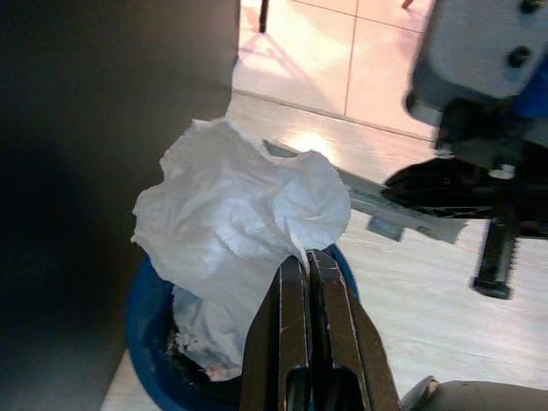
Input: What depth would a depth sensor at the camera report for the spot at [199, 324], in cm? No need to be exact.
Output: about 52 cm
Input: I want to know how far the crumpled white tissue near [243, 227] is from the camera. (in cm) No need to be exact.
Output: about 13 cm
Input: Check whether the spot at [424, 265] lies at a greater depth than the spot at [195, 153]. Yes or no?
Output: yes
Input: Estimate the camera's range to the spot at [365, 378]. (in cm) No need to be exact.
Output: about 7 cm
Input: Now find how far the spot at [365, 378] is from the crumpled white tissue near [243, 227]. (in cm) No need to be exact.
Output: about 7 cm
